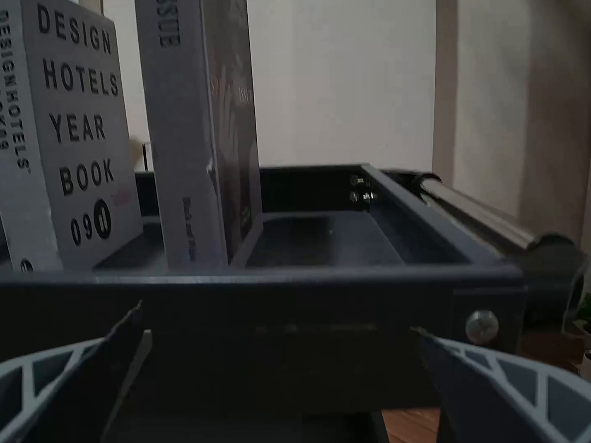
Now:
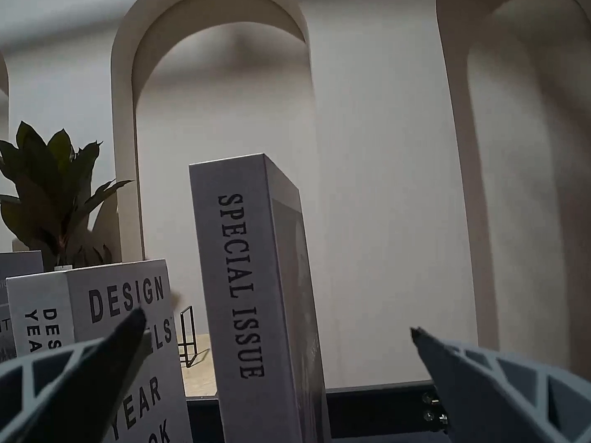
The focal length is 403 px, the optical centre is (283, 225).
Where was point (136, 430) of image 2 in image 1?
[79, 147]
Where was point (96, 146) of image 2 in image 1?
out of view
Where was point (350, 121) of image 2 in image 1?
out of view
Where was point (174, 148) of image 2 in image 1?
out of view
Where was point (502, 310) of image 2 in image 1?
[457, 179]
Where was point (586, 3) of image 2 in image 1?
out of view
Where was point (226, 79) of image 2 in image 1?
out of view
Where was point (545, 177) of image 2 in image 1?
[519, 53]
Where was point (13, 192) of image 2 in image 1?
out of view
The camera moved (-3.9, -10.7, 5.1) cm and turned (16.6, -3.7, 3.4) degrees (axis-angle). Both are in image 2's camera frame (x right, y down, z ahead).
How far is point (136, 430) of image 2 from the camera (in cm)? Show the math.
Same point in image 1: (79, 147)
Lens distortion: too large to triangulate
Depth by eye: about 27.8 cm
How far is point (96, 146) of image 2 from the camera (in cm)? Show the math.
Same point in image 1: out of view, so can't triangulate
Depth by eye: about 135.9 cm
